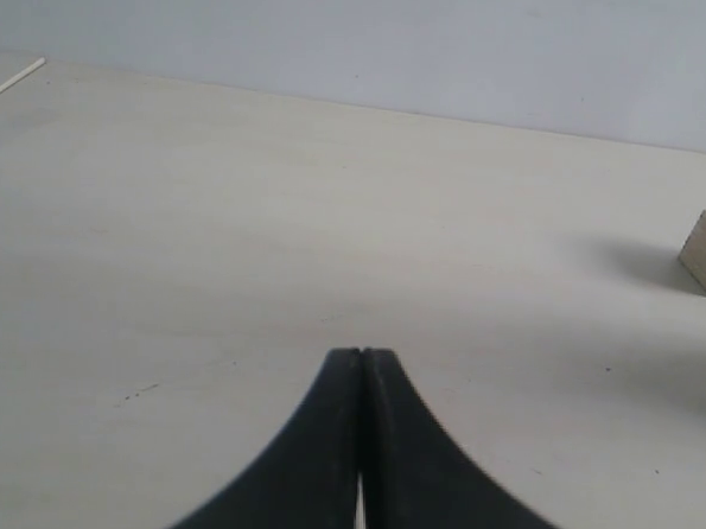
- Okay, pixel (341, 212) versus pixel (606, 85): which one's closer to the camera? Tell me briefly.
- Should be pixel (341, 212).
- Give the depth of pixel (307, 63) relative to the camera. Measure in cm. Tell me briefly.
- Estimated at 63 centimeters.
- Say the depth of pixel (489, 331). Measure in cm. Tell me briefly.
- About 39 centimeters.
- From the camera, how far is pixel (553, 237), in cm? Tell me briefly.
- Close to 49 centimeters.
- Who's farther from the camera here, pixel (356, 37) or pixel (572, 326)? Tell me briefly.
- pixel (356, 37)
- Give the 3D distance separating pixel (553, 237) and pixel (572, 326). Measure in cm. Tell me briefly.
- Approximately 11 centimeters.
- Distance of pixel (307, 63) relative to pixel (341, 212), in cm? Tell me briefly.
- Just about 23 centimeters.
